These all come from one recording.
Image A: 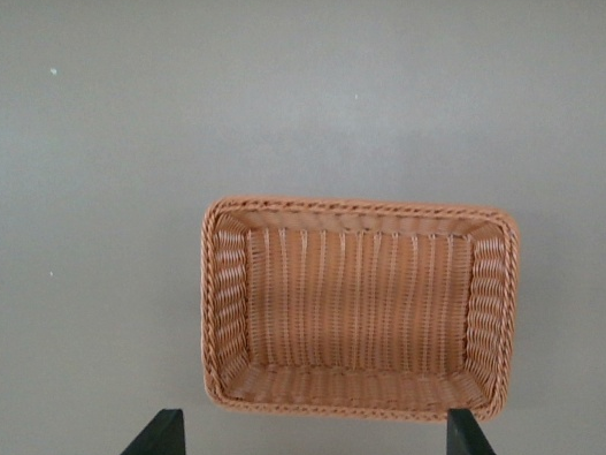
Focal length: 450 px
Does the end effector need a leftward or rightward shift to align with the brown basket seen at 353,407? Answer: right
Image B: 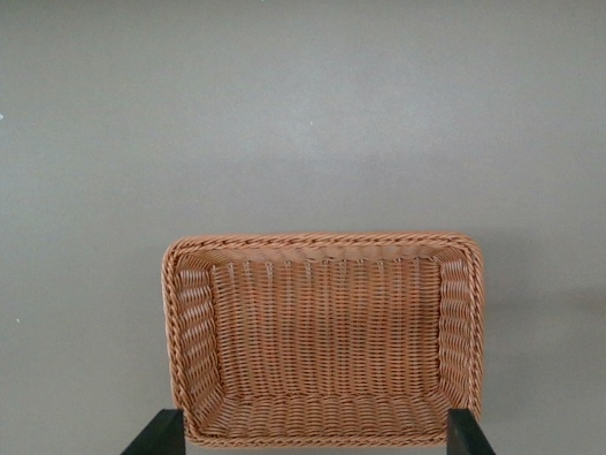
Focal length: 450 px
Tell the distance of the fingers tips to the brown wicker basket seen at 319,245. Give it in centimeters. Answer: about 31.3 cm
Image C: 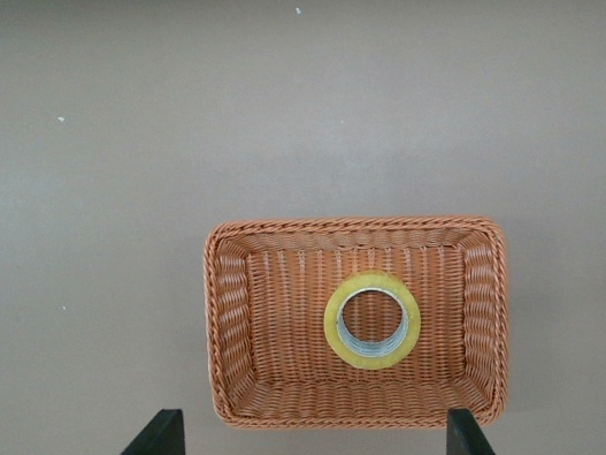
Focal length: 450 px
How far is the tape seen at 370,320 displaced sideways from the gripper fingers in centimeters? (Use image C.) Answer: 4.2 cm right
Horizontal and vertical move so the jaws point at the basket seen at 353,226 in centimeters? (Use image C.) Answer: 1.9 cm right; 5.9 cm up
